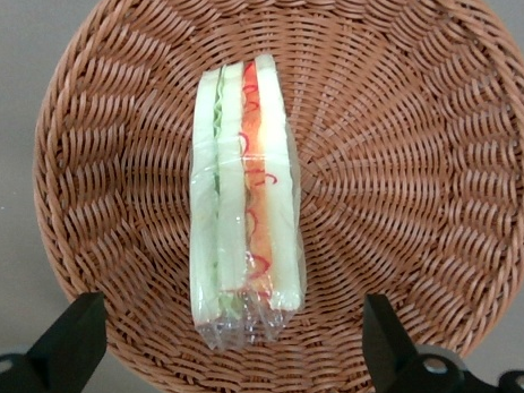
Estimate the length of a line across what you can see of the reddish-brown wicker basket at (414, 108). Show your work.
Physical size: about 29.2 cm
Edge pixels: (60, 282), (518, 49)
Size in pixels = sqrt((518 - 60)^2 + (282 - 49)^2) = 514 px
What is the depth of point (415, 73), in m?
0.283
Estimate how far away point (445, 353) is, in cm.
11.4
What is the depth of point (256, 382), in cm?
28.0
